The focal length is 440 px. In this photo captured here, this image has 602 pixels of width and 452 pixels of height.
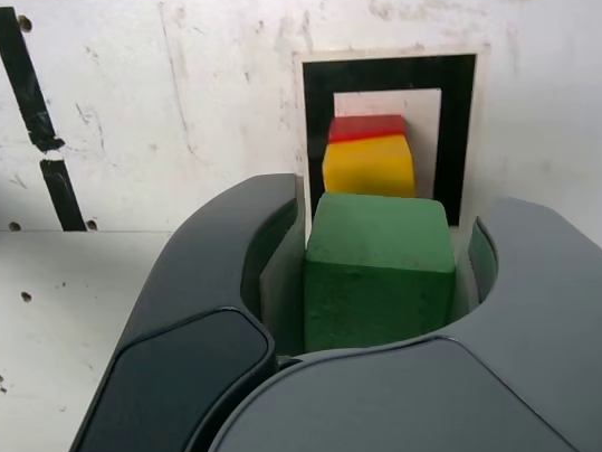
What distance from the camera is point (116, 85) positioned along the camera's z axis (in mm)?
273

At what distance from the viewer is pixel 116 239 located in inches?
12.80

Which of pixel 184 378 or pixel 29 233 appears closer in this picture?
pixel 184 378

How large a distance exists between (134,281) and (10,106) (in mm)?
149

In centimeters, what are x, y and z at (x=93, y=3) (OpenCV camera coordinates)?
(-12.2, -13.0, 25.4)

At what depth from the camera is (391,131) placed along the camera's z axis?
0.239 metres

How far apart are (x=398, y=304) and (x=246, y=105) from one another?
0.639 ft

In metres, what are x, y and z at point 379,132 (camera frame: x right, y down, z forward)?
(0.042, -0.050, 0.237)

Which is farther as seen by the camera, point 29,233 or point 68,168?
point 29,233

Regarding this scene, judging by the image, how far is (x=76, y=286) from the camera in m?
0.350

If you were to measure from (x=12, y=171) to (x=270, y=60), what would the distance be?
0.206m

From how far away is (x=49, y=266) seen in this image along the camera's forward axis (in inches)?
13.55

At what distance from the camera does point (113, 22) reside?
25.7 centimetres

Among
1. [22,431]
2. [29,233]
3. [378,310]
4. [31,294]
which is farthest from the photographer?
[22,431]

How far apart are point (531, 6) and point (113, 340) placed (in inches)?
15.05

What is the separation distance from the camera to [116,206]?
1.024 ft

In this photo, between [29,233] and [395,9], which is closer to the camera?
[395,9]

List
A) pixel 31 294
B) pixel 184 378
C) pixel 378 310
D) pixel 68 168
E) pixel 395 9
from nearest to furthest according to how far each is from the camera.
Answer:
pixel 184 378
pixel 378 310
pixel 395 9
pixel 68 168
pixel 31 294

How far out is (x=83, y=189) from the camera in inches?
12.18

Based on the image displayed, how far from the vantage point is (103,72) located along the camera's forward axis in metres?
0.270

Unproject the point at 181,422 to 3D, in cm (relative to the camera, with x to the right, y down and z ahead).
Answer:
(-1.7, 2.7, 6.0)

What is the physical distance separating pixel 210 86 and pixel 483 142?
16.9 centimetres

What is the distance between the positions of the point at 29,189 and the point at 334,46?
24.0 centimetres
